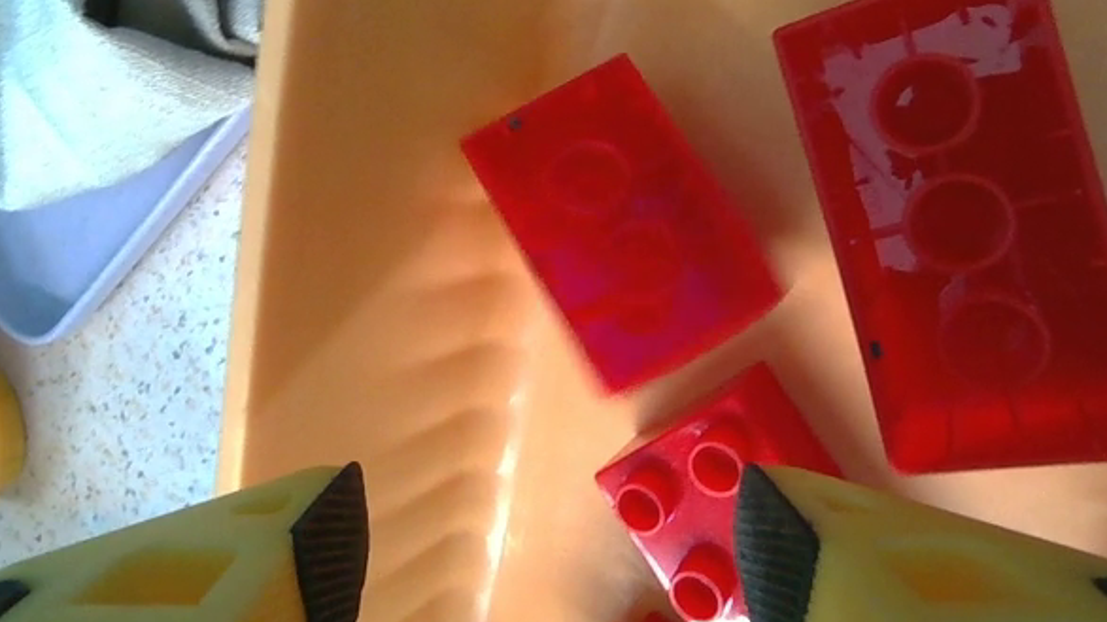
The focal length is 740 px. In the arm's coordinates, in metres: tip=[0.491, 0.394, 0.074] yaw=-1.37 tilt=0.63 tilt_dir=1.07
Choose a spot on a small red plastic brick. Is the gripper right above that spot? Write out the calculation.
Small red plastic brick: pixel (652, 265)
Where the gripper would land: (659, 413)
Gap right in the image ≈ 0.002 m
Gap up in the image ≈ 0.027 m
Image right, in the arm's axes = (cos(yaw), sin(yaw)) = (cos(-1.37), sin(-1.37)) = (0.199, -0.980)
Image up, in the arm's axes = (-sin(yaw), cos(yaw)) = (0.980, 0.199)
Move = gap right × image right + gap up × image up = 0.002 × (0.199, -0.980) + 0.027 × (0.980, 0.199) = (0.027, 0.003) m
Goal = tip + move = (0.491, 0.394) + (0.027, 0.003) = (0.518, 0.397) m
Distance to move = √(0.027² + 0.003²) = 0.027 m
Lined up (within 0.02 m)? 0.027 ≥ 0.02, so no
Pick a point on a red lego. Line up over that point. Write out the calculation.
Red lego: pixel (975, 242)
Where the gripper would land: (659, 413)
Gap right in the image ≈ 0.046 m
Gap up in the image ≈ 0.031 m
Image right, in the arm's axes = (cos(yaw), sin(yaw)) = (cos(-1.37), sin(-1.37)) = (0.199, -0.980)
Image up, in the arm's axes = (-sin(yaw), cos(yaw)) = (0.980, 0.199)
Move = gap right × image right + gap up × image up = 0.046 × (0.199, -0.980) + 0.031 × (0.980, 0.199) = (0.040, -0.039) m
Goal = tip + move = (0.491, 0.394) + (0.040, -0.039) = (0.531, 0.355) m
Distance to move = √(0.040² + (-0.039)²) = 0.056 m
Lined up before moving (within 0.02 m)? 0.056 ≥ 0.02, so no
